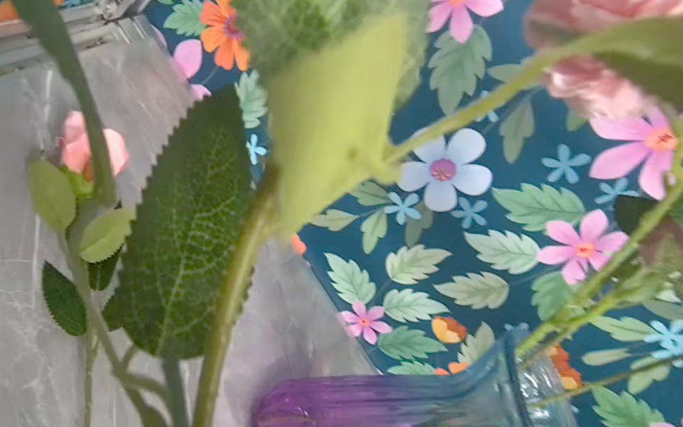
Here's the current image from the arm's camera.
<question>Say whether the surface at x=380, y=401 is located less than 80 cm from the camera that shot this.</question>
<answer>Yes</answer>
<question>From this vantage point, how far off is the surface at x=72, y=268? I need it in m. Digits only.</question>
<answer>0.307</answer>
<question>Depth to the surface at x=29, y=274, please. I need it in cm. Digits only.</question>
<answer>28.3</answer>
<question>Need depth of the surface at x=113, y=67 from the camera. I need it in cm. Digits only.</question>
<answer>43.2</answer>
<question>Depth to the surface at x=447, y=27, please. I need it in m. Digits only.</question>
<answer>0.490</answer>
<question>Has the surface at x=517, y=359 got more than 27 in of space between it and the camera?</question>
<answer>No</answer>
